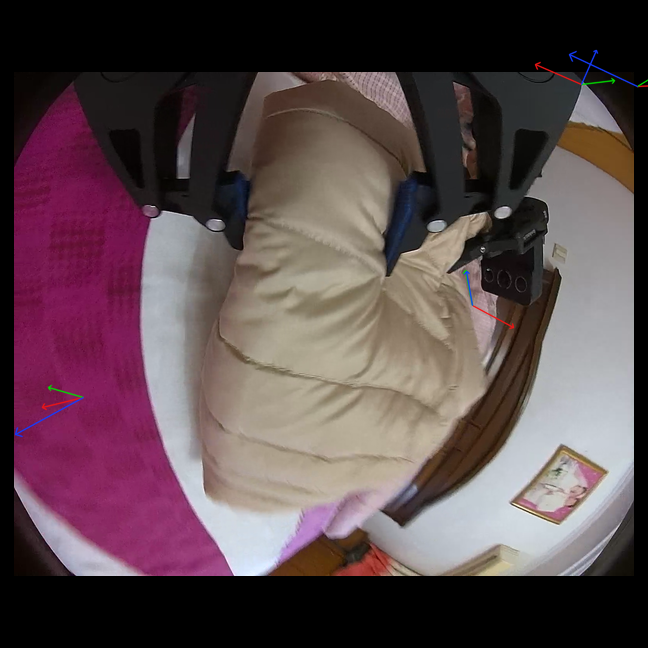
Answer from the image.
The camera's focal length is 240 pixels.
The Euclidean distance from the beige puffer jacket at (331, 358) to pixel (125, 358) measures 11.5 centimetres.
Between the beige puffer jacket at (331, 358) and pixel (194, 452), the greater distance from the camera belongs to pixel (194, 452).
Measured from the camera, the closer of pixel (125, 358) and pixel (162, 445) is pixel (125, 358).
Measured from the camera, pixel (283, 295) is 8.0 centimetres away.
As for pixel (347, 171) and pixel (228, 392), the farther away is pixel (228, 392).
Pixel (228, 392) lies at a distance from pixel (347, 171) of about 10.0 centimetres.
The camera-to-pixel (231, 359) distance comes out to 9.0 centimetres.
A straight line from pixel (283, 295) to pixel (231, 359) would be 3.6 centimetres long.
